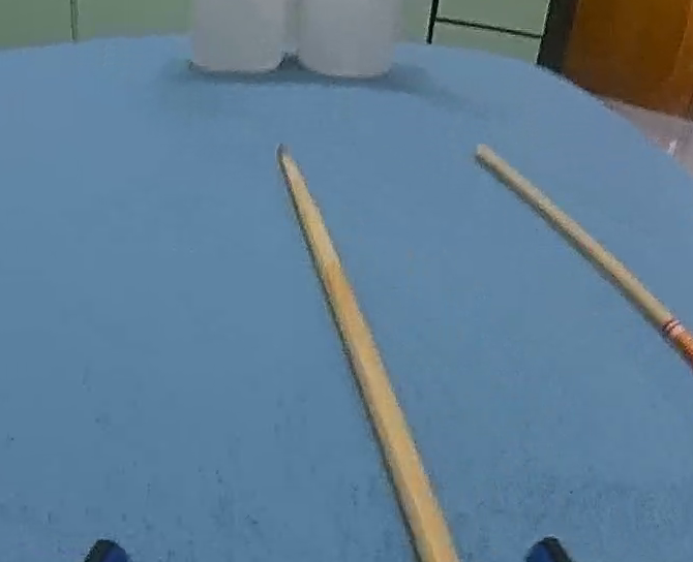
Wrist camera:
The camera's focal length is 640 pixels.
When the point at 597,489 and the point at 528,238 are compared by distance to the camera, the closer is the point at 597,489.
Seen from the camera, the point at 70,328 lies at a depth of one hundred eighty millimetres.
The distance between the camera and the point at 41,242 comes out to two hundred nineteen millimetres.
In this image, the depth of the point at 180,343 is roughly one hundred seventy-eight millimetres.
The range from the camera to the point at 240,466 is one hundred forty-three millimetres.
From the viewpoint of this photo, the point at 270,66 is four hundred twenty-seven millimetres away.
